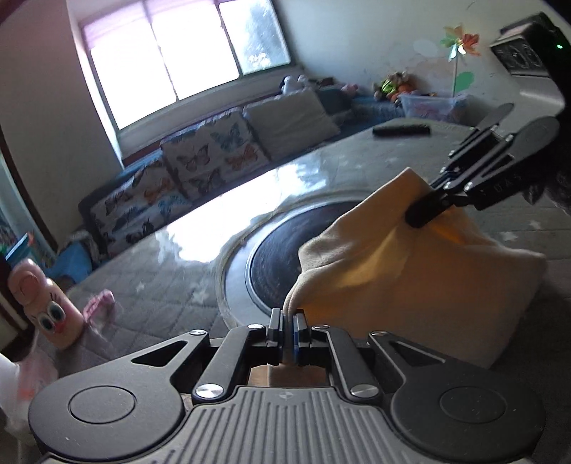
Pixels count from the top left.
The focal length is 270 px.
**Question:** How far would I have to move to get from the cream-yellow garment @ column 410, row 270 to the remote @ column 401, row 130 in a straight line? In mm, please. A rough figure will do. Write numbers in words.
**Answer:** five hundred ninety-eight millimetres

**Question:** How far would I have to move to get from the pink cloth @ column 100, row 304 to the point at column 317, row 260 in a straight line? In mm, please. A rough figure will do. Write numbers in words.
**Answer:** three hundred seventy-seven millimetres

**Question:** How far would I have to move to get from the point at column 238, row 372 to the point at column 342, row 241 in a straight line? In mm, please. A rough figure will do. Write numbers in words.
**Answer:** one hundred seventeen millimetres

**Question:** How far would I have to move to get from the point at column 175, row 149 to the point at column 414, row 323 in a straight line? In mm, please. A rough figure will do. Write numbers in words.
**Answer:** one thousand seven hundred seventy-eight millimetres

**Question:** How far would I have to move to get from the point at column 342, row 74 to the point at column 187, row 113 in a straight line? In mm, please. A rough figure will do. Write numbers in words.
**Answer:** one thousand five hundred thirty-eight millimetres

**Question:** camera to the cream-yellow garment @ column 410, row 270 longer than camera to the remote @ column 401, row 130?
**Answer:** no

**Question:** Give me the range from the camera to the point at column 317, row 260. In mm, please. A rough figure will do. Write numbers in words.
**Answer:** one hundred sixty-six millimetres

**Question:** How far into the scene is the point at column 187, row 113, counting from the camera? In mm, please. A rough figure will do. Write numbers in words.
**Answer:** two thousand one hundred sixty-five millimetres

